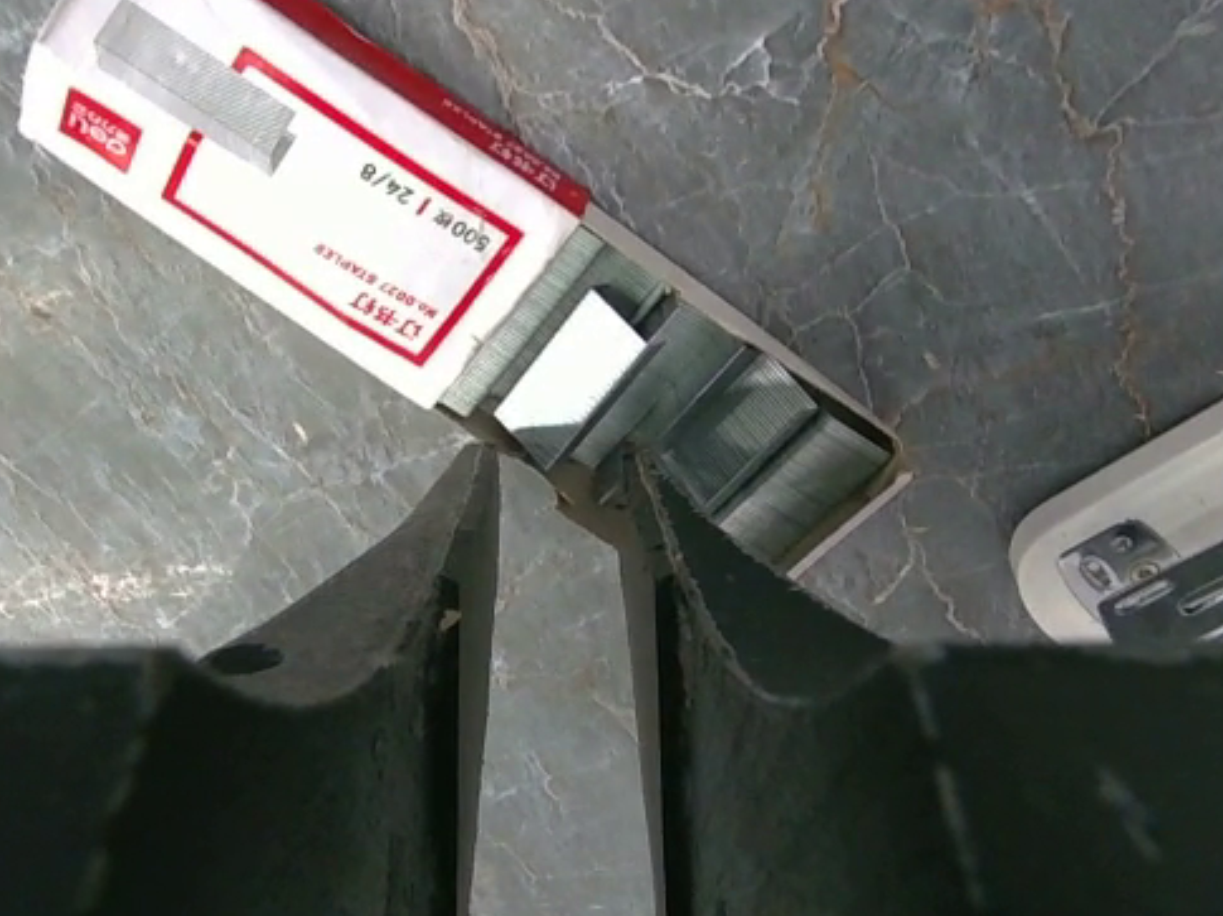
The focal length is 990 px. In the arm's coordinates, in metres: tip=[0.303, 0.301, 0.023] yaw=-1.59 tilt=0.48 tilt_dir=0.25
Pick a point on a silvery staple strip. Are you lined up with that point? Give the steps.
Silvery staple strip: pixel (152, 56)
Spot straight below the gripper: (558, 456)
Offset right in the picture: about -0.052 m
Offset up in the picture: about 0.061 m
Picture right, in the arm's axes = (cos(yaw), sin(yaw)) = (cos(-1.59), sin(-1.59)) = (-0.019, -1.000)
Picture up, in the arm's axes = (-sin(yaw), cos(yaw)) = (1.000, -0.019)
Move = offset right * picture right + offset up * picture up = -0.052 * (-0.019, -1.000) + 0.061 * (1.000, -0.019) = (0.062, 0.051) m
Goal = tip + move = (0.303, 0.301) + (0.062, 0.051) = (0.365, 0.352) m
Length of the move = sqrt(0.062^2 + 0.051^2) = 0.080 m
Lined up (within 0.02 m)? 0.080 >= 0.02, so no
